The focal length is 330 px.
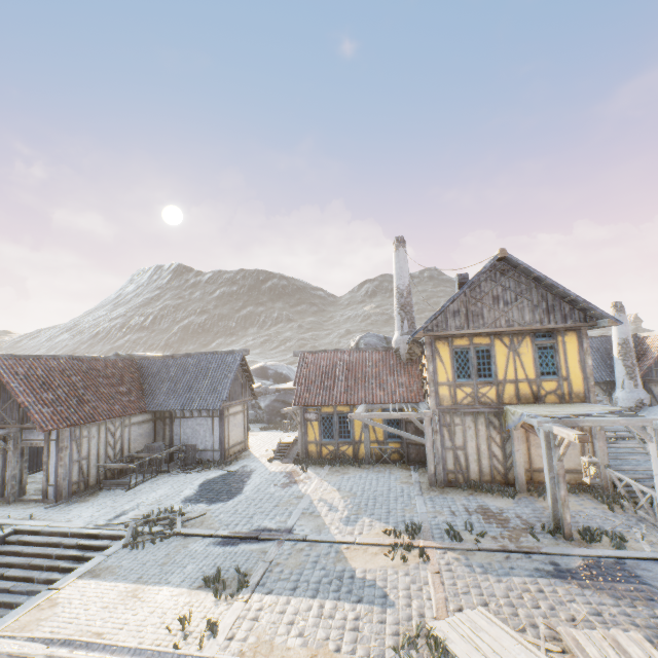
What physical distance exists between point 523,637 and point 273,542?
6.22 metres

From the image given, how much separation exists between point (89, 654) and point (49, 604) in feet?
7.95

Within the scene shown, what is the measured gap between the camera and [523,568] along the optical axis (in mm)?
7691

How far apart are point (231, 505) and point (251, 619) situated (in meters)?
5.95

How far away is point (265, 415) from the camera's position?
1160 inches

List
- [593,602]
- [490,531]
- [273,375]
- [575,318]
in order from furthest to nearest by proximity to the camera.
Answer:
[273,375], [575,318], [490,531], [593,602]

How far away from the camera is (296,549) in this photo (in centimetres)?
893

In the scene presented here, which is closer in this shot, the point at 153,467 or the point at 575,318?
the point at 575,318

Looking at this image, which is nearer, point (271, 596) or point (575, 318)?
point (271, 596)

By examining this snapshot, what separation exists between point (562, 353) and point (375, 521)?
926cm

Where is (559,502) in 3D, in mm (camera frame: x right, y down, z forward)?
(6248, 4690, 8906)

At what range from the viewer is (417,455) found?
15.5 m

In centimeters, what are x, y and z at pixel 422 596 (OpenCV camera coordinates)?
(196, 563, 691)

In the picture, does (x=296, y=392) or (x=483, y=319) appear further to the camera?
(x=296, y=392)

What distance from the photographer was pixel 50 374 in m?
15.0

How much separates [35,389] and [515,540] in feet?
59.7

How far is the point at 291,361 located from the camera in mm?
67688

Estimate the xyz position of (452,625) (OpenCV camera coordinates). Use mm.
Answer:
(2271, 5438, 6031)

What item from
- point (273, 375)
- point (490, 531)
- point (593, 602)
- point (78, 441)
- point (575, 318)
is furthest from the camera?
point (273, 375)

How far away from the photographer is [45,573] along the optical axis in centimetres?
964

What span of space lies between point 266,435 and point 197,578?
16570mm

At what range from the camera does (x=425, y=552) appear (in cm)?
830

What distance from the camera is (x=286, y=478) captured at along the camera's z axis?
14.7 metres
